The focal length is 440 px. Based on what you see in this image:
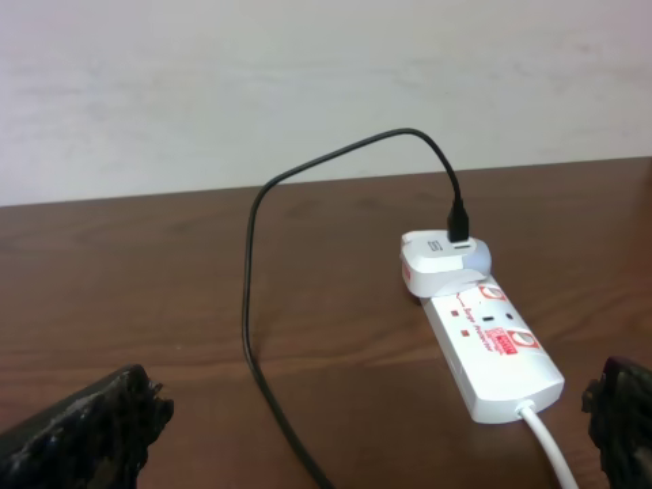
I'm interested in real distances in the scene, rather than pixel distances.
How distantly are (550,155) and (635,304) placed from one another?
0.338m

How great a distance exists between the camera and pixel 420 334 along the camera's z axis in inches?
13.34

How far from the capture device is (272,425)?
0.919 feet

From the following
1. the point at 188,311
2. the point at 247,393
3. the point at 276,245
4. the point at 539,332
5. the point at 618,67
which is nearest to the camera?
the point at 247,393

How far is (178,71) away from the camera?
53.3cm

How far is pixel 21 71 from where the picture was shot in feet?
1.714

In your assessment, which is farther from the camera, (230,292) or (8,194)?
(8,194)

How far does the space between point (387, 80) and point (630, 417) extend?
1.764ft

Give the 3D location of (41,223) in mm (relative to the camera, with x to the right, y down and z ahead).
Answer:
(-339, -25, 556)

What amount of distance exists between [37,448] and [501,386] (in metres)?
0.255

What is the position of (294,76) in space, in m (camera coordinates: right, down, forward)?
(-0.038, -0.206, 0.546)

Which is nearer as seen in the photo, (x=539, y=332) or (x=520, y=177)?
(x=539, y=332)

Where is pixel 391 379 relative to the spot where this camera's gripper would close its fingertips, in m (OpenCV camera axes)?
(0.038, 0.060, 0.209)

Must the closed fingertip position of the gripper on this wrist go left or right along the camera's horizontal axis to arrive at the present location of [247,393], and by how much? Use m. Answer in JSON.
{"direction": "left", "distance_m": 0.061}

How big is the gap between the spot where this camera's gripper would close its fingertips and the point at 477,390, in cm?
19.9

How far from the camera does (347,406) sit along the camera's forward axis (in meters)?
0.287

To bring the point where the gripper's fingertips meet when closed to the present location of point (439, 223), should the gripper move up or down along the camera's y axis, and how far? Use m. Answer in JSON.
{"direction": "up", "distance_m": 0.058}

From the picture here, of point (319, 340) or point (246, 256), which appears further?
point (246, 256)

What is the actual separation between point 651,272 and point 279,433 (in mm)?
367

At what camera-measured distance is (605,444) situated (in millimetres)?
87

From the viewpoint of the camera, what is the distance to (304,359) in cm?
32.7

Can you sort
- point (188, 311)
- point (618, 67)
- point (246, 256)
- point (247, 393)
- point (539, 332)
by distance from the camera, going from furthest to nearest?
point (618, 67)
point (246, 256)
point (188, 311)
point (539, 332)
point (247, 393)

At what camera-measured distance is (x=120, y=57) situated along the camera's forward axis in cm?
52.2

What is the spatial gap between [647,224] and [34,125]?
72.3 cm

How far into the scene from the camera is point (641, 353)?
305mm

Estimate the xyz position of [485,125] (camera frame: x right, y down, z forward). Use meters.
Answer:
(0.224, -0.166, 0.597)

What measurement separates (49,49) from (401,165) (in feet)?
1.437
